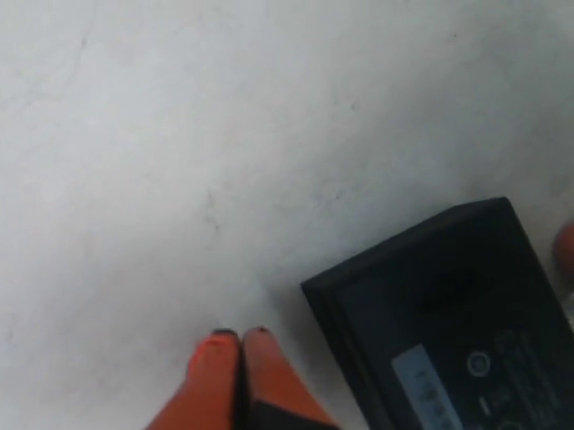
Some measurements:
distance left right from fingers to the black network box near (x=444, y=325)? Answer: 49 mm to the right, approximately.
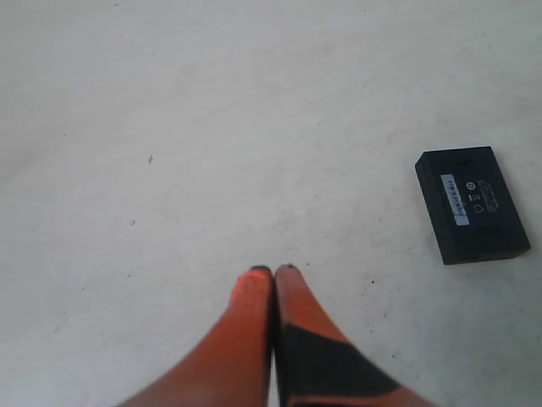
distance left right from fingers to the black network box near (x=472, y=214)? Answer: 141 mm to the right, approximately.
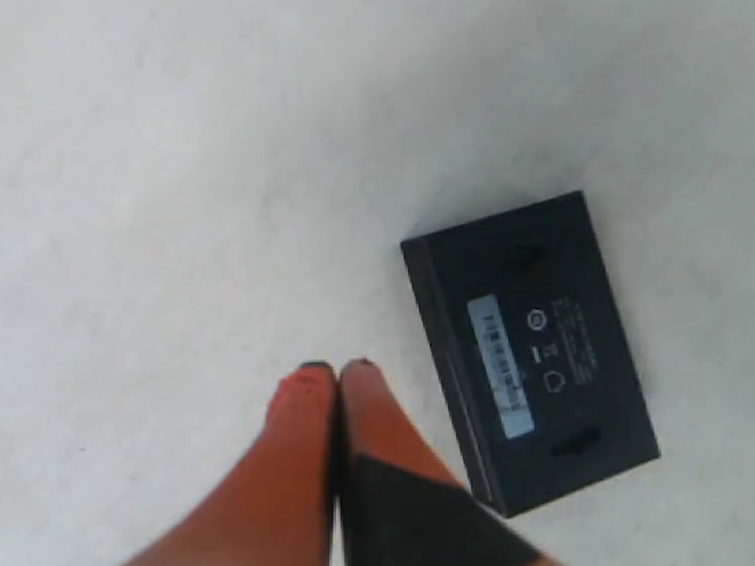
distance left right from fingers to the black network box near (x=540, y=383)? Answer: 58 mm to the right, approximately.
